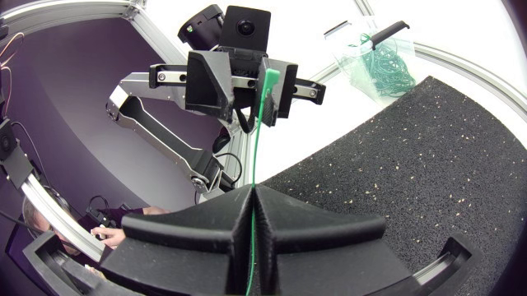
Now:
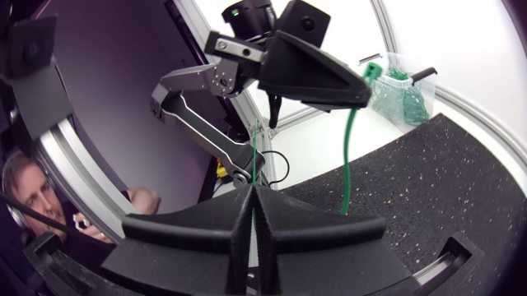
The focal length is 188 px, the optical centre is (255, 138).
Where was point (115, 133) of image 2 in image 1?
[122, 151]
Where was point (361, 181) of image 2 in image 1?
[323, 175]
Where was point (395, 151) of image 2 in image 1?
[368, 134]
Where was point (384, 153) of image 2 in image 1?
[354, 137]
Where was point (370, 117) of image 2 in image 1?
[344, 94]
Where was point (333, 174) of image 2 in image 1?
[296, 169]
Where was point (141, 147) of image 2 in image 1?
[149, 159]
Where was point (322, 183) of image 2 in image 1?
[284, 180]
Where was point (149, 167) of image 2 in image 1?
[159, 176]
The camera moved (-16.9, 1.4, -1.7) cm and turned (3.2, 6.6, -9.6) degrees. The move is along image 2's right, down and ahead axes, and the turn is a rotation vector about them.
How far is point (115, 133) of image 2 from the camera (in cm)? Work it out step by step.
Same point in image 1: (122, 151)
Lens distortion: too large to triangulate
Depth by eye ≈ 108.2 cm
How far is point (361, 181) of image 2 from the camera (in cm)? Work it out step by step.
Same point in image 1: (323, 175)
Lens distortion: too large to triangulate
Depth by eye ≈ 38.2 cm
